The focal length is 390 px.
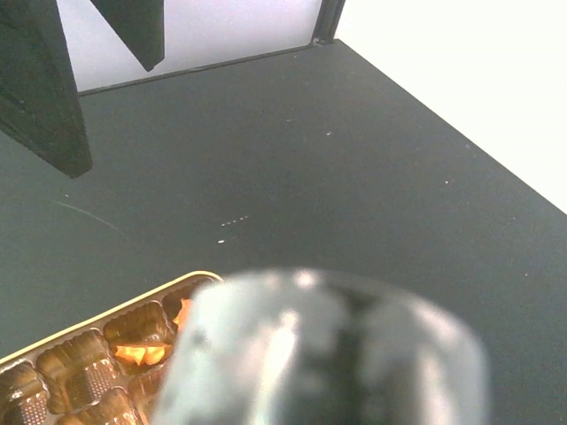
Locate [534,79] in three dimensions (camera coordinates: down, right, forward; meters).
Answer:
(-0.166, 0.310, 0.509)

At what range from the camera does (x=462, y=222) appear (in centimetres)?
45.8

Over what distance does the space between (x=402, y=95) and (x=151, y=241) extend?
45.7 centimetres

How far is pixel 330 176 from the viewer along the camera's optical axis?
1.515 ft

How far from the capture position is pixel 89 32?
0.483m

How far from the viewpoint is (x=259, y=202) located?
41.3 centimetres

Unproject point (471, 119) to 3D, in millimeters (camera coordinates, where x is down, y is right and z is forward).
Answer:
(-135, 273, 589)

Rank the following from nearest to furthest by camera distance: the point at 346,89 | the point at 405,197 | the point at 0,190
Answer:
1. the point at 0,190
2. the point at 405,197
3. the point at 346,89

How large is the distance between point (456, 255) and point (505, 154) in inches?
9.11

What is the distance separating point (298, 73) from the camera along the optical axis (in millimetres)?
597

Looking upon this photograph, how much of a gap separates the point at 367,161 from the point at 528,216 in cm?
20.0

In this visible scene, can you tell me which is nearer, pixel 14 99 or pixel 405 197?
pixel 14 99

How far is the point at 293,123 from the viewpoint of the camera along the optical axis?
512mm

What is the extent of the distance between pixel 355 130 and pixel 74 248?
0.376m

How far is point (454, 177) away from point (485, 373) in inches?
9.76

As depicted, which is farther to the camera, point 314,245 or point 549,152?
point 549,152

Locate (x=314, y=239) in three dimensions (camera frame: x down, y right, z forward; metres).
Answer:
(0.028, 0.030, 0.396)

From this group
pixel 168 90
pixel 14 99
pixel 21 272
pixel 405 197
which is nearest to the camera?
pixel 14 99

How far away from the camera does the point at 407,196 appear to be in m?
0.466

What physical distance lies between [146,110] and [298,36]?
378 mm

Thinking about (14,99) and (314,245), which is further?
(314,245)

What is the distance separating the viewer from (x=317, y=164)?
47.1 cm

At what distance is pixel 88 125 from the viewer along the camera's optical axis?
0.433 m
